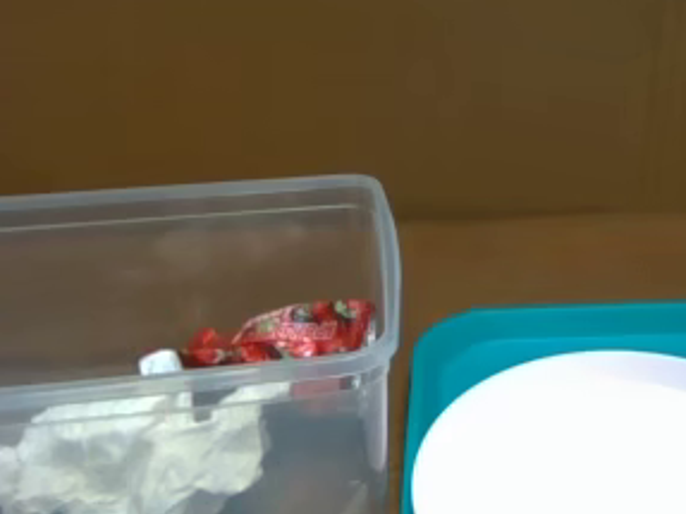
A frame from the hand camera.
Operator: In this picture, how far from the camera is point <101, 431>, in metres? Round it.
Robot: 0.28 m.
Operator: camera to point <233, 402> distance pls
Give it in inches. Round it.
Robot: Maybe 11 in.
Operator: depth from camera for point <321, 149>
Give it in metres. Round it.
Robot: About 0.61 m.
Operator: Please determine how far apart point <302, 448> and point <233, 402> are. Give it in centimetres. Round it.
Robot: 3 cm or so.
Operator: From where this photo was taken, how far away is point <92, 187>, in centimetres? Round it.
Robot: Looks like 66 cm.
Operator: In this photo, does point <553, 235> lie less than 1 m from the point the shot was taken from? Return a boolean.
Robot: true
